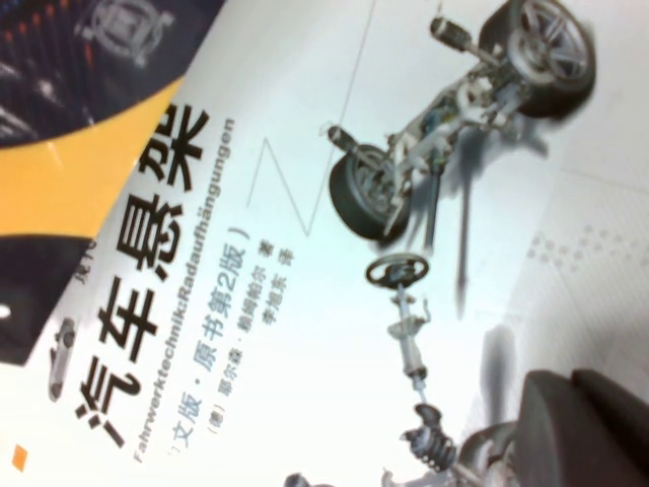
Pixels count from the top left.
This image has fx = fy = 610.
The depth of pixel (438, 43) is 13 cm.
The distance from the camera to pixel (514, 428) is 13 cm.
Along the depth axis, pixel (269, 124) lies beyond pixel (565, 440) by 6 cm.
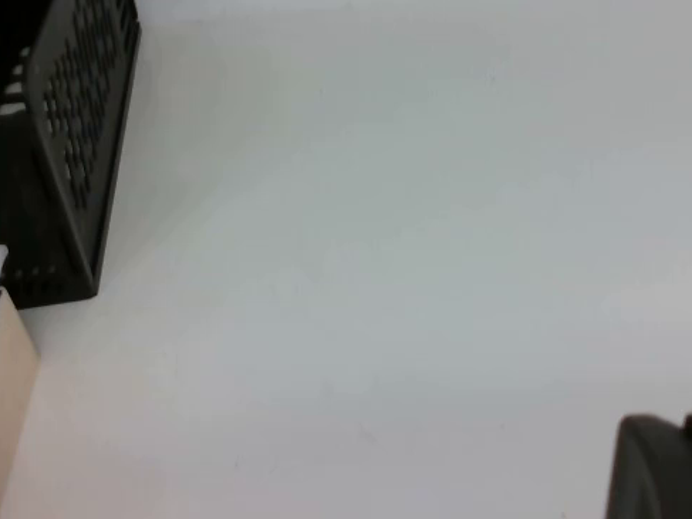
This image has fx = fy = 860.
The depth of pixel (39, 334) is 35 cm.
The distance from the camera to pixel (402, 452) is 30 cm.
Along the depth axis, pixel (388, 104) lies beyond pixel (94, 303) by 11 cm.
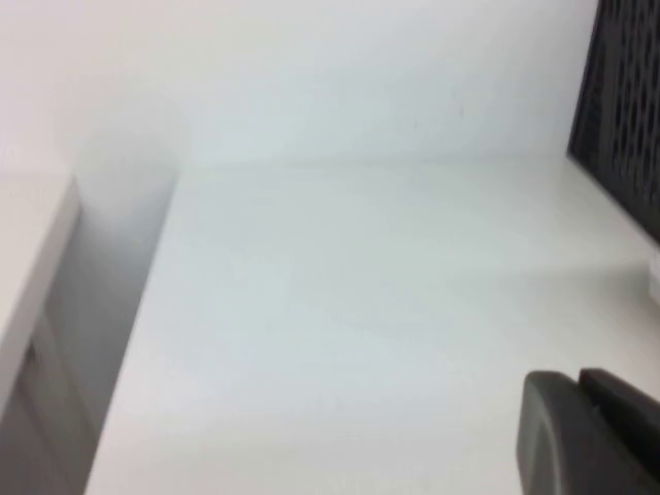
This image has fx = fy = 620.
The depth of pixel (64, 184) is 58 cm.
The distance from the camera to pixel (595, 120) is 55 cm.
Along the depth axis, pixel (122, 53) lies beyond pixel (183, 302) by 11 cm.
